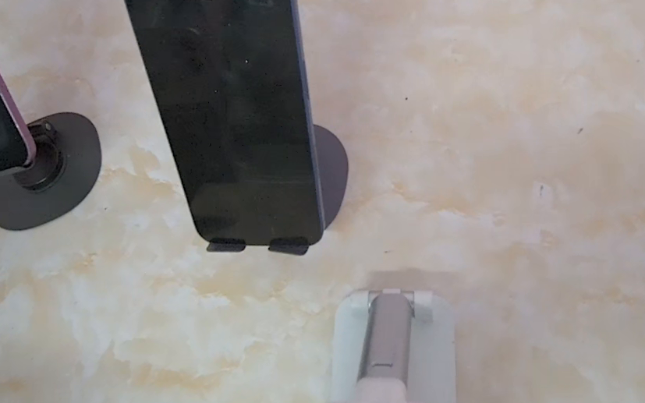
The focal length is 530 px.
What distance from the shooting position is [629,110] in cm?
31.2

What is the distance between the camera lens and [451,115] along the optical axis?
336 millimetres

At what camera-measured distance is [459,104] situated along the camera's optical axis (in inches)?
13.31

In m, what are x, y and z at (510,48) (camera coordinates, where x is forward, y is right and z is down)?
(0.347, 0.131, -0.099)

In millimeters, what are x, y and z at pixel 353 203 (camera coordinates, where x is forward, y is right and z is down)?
(327, 21, 1)

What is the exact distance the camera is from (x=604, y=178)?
0.981ft

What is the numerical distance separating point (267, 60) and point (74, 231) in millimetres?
205

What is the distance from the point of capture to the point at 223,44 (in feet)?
0.749

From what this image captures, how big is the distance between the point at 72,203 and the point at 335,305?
0.193 metres

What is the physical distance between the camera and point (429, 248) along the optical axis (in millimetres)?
306

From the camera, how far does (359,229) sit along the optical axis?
12.60 inches

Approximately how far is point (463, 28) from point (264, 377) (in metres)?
0.253

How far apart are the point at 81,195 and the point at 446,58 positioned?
0.860 ft

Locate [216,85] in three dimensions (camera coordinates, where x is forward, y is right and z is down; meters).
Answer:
(0.241, -0.046, -0.049)

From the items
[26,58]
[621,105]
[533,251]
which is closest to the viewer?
[533,251]

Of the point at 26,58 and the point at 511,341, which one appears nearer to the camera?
the point at 511,341

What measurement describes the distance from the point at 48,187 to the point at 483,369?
0.995ft

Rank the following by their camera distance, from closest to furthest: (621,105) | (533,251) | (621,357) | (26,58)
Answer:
(621,357) → (533,251) → (621,105) → (26,58)

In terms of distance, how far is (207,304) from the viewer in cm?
32.3

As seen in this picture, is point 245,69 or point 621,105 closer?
point 245,69

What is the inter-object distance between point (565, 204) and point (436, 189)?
7.7 centimetres

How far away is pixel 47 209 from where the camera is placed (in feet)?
1.221

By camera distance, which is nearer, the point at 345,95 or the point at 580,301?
the point at 580,301
